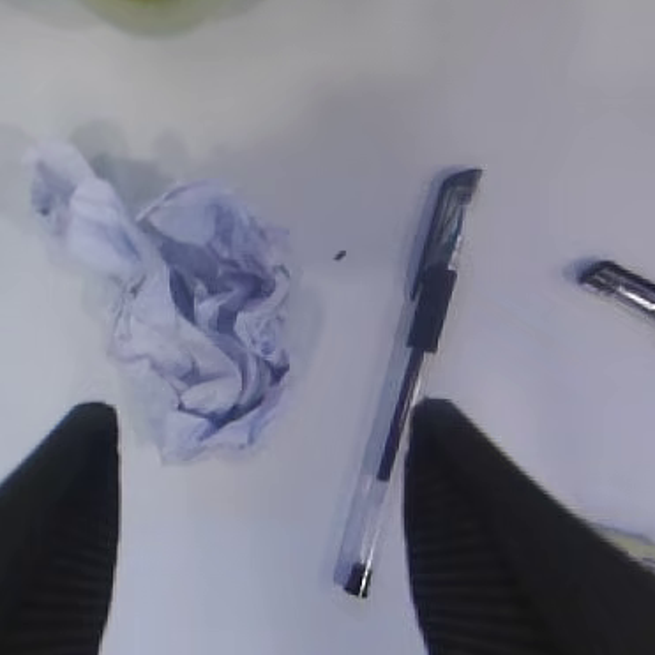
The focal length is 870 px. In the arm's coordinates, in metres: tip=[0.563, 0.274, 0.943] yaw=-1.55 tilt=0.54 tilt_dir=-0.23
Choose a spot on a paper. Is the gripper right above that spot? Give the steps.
Paper: pixel (196, 318)
Going straight down, the gripper lands at: (187, 411)
Error right in the image ≈ 0.001 m
Error up in the image ≈ 0.027 m
Image right, in the arm's axes = (cos(yaw), sin(yaw)) = (cos(-1.55), sin(-1.55)) = (0.021, -1.000)
Image up, in the arm's axes = (-sin(yaw), cos(yaw)) = (1.000, 0.021)
Move = error right × image right + error up × image up = 0.001 × (0.021, -1.000) + 0.027 × (1.000, 0.021) = (0.027, 0.000) m
Goal = tip + move = (0.563, 0.274) + (0.027, 0.000) = (0.590, 0.274) m
Length of the move = √(0.027² + 0.000²) = 0.027 m
Lined up (within 0.02 m)? 0.027 ≥ 0.02, so no
